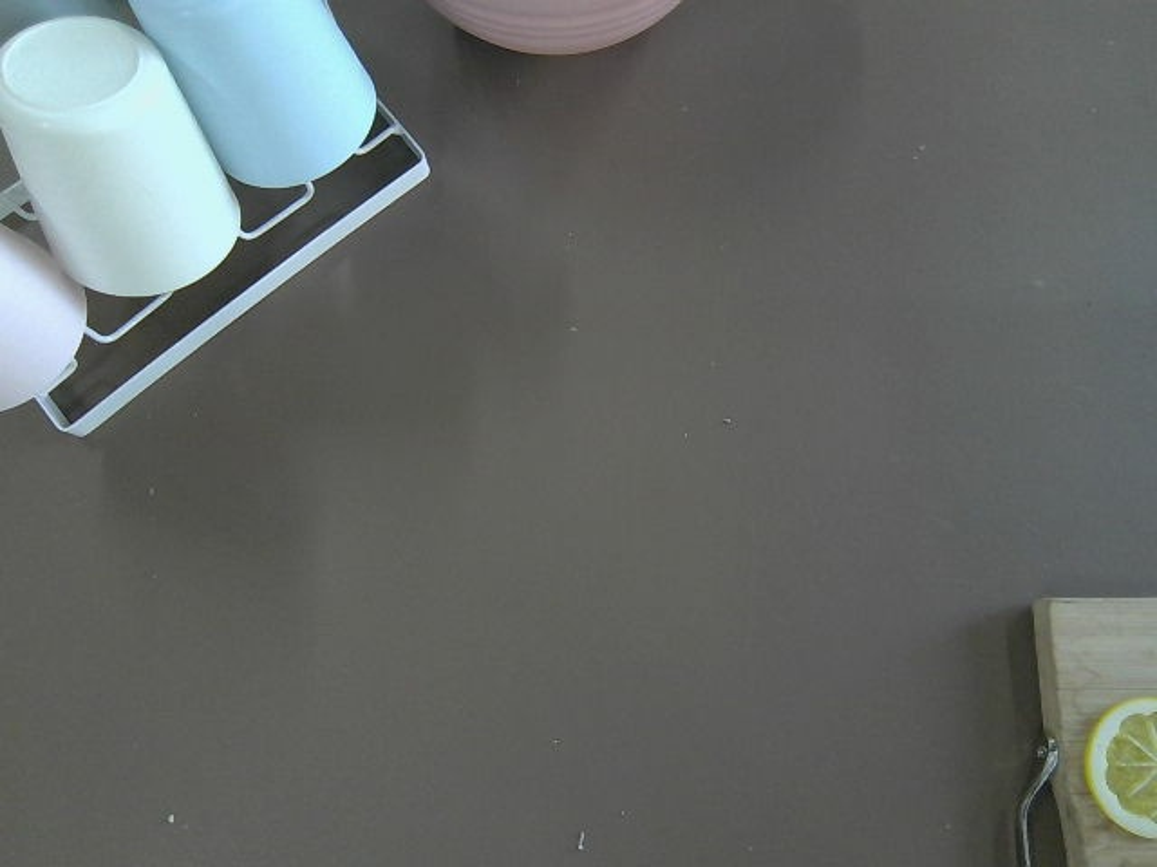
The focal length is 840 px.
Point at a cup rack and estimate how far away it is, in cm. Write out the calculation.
Location: (246, 295)
Edges: (38, 402), (401, 125)
Span in pixels = sqrt((401 - 38)**2 + (402 - 125)**2) = 457 px
Real span ~ 23.0 cm
Distance from the camera = focal length * real span / span in pixels = 840 * 23.0 / 457 = 42.3 cm
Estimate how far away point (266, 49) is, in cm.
30.8
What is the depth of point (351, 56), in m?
0.351
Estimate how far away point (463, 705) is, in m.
0.392
